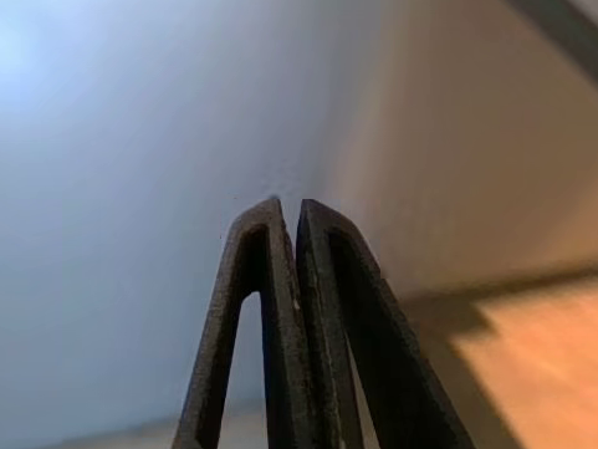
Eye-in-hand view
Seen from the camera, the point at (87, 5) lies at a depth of 27 inches.
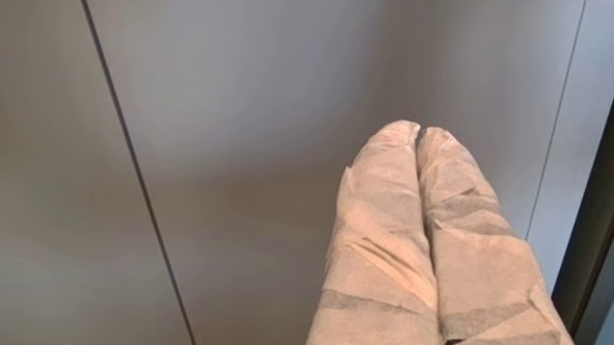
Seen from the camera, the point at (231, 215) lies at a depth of 30 inches.
